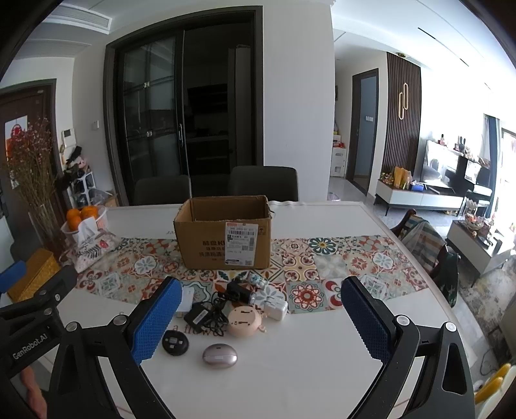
breadth of the cardboard box at x=225, y=233 - 232 millimeters
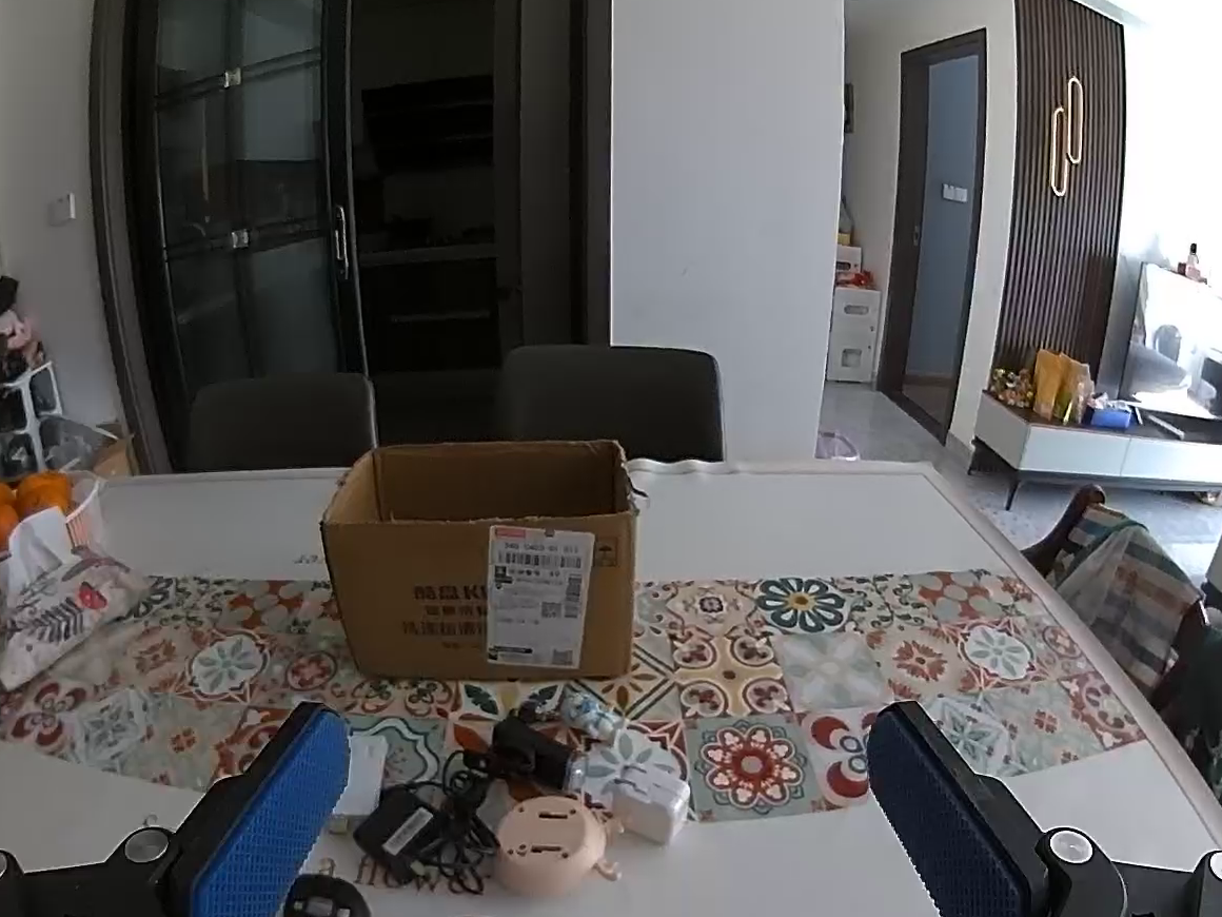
breadth of the plain brown cardboard box at x=430, y=622 - 236 millimeters
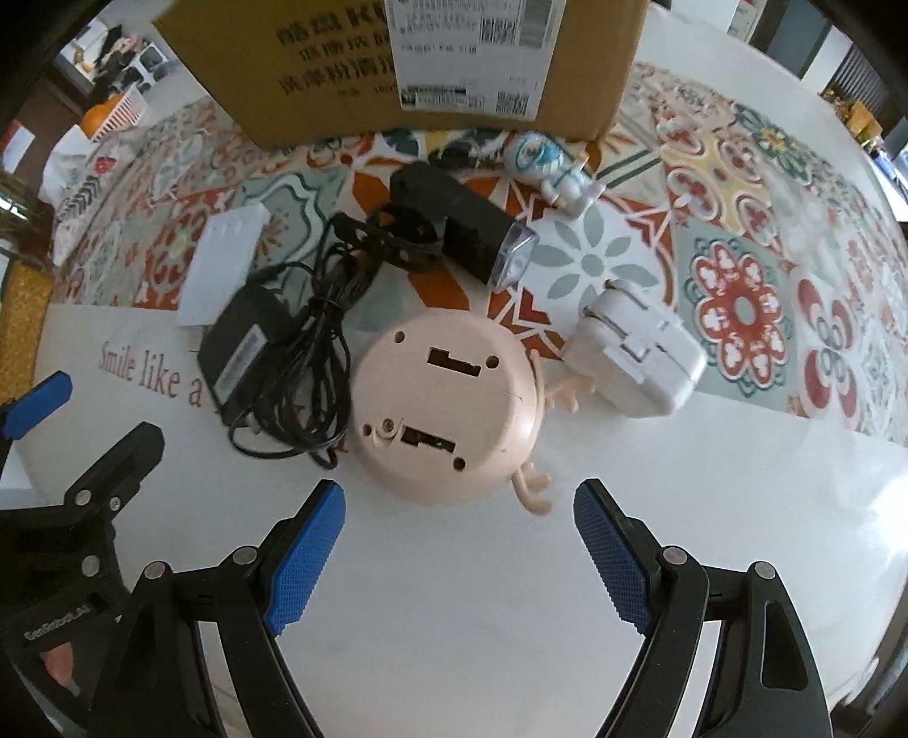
breadth of the round toy at x=449, y=409 - 65 millimeters
